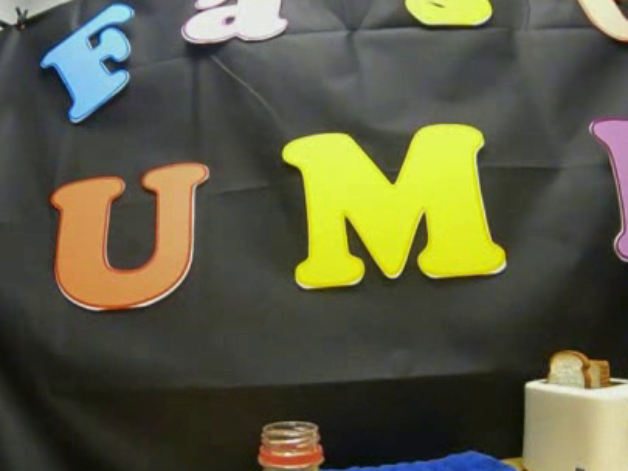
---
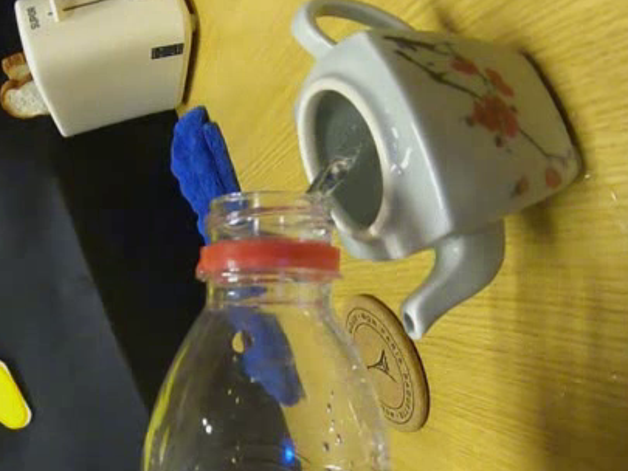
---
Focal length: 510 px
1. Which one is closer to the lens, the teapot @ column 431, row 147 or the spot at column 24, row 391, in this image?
The teapot @ column 431, row 147.
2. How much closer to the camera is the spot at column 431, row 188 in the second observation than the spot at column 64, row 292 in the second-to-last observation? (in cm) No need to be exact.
62 cm.
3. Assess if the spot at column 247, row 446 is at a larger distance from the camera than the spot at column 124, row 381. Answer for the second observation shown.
Nope.
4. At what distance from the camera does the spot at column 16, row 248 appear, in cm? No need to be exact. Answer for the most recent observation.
49 cm.
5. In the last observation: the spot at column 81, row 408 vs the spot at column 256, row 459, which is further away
The spot at column 81, row 408.
